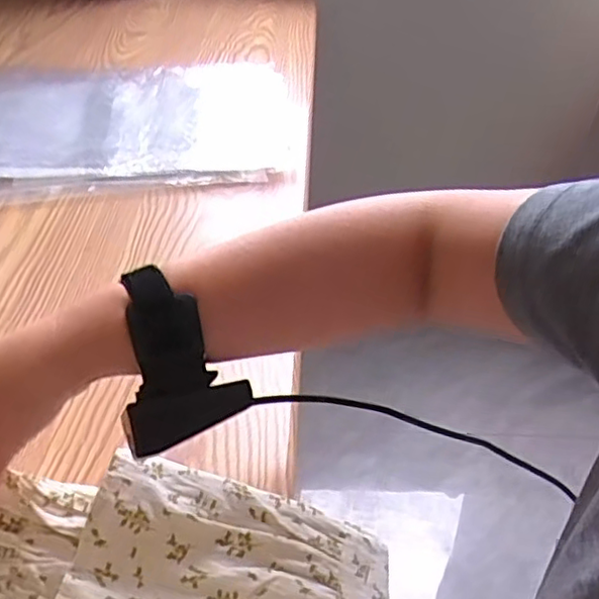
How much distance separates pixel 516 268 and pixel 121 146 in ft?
1.843

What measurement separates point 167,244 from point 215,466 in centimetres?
28.4

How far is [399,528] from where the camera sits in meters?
1.236

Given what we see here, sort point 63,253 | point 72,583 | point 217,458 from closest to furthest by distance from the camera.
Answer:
point 72,583
point 217,458
point 63,253

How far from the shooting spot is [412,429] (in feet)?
4.429

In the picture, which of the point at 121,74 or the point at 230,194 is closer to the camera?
the point at 230,194

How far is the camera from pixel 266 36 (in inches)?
42.86

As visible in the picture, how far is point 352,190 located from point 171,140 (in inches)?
72.16

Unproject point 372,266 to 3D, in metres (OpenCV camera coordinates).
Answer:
(0.039, -0.018, 0.348)

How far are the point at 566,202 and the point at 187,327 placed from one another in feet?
0.636

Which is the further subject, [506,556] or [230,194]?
[506,556]

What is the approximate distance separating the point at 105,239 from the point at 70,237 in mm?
34

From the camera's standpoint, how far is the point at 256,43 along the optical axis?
1056mm

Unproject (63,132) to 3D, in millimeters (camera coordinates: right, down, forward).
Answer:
(-277, -194, 779)

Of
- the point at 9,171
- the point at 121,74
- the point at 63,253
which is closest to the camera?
the point at 63,253

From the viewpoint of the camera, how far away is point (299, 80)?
961mm

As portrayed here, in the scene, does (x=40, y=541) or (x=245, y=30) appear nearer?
(x=40, y=541)

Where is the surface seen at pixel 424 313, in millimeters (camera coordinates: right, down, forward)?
(70, 8, 355)

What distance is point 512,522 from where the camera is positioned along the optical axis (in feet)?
3.961

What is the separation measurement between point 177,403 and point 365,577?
0.151 meters

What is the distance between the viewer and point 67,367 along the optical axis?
0.325 m

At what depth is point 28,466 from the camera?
0.433 m

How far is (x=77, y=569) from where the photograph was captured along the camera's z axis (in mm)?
332
